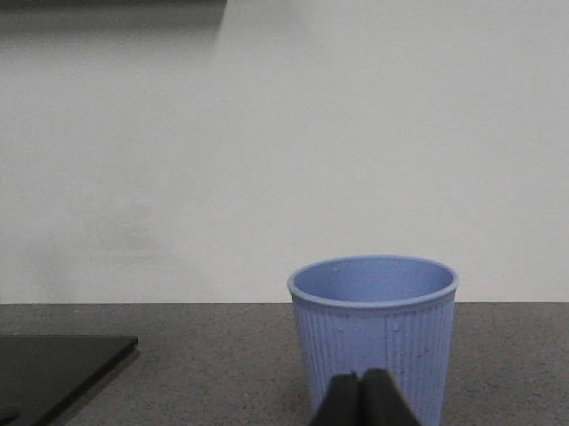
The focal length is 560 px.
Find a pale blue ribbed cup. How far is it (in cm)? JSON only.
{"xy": [379, 310], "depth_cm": 23.0}
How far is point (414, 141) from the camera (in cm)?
51.5
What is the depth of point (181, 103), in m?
0.525
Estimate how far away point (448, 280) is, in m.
0.269
